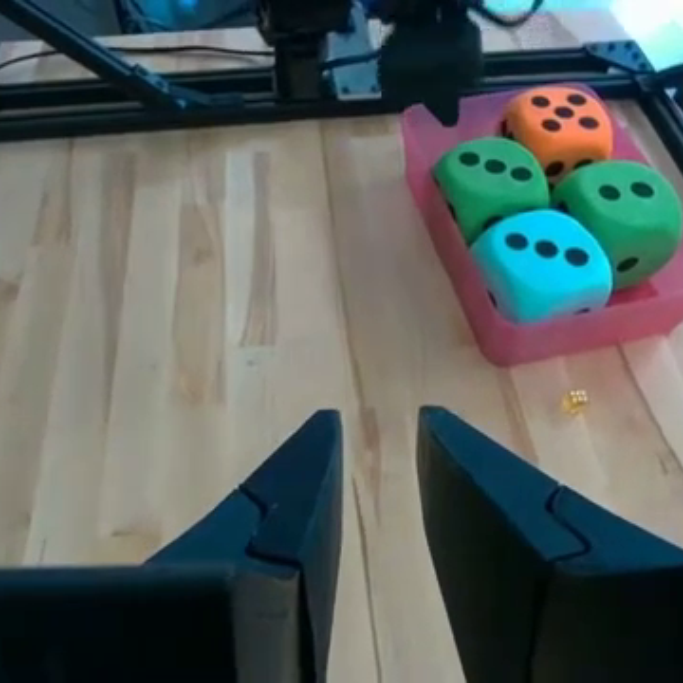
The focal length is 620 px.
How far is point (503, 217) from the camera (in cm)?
47.8
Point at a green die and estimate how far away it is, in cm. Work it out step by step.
Position in the image: (615, 196)
Edge pixels: (590, 165), (665, 265)
Span in the image = √((665 − 590)² + (265 − 165)²) = 125 px
Real span ≈ 9.8 cm
Depth = focal length × real span ÷ span in the image = 620 × 9.8 ÷ 125 = 48.6 cm
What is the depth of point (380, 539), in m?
0.409
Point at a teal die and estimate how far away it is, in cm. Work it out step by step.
Position in the image: (539, 257)
Edge pixels: (490, 292), (596, 242)
Span in the image = √((596 − 490)² + (292 − 242)²) = 117 px
Real span ≈ 8.5 cm
Depth = focal length × real span ÷ span in the image = 620 × 8.5 ÷ 117 = 45.0 cm
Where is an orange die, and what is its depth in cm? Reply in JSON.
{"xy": [556, 120], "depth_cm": 52.2}
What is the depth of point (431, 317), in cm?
51.2
